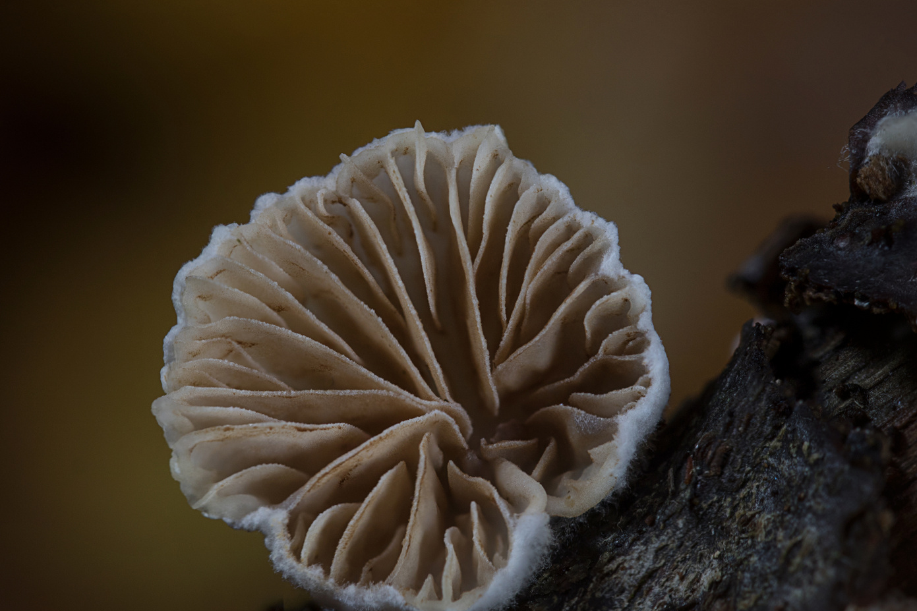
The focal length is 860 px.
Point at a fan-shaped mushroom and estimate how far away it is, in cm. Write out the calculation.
Location: (409, 372)
Edges: (186, 493), (618, 263)
Size in the image = √((618 - 186)² + (493 - 263)²) = 489 px
Real size ≈ 1.4 cm
Distance = focal length × real size / size in the image = 860 × 1.4 / 489 = 2.5 cm
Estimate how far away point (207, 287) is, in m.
0.02
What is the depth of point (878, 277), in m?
0.02
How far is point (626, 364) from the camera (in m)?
0.02
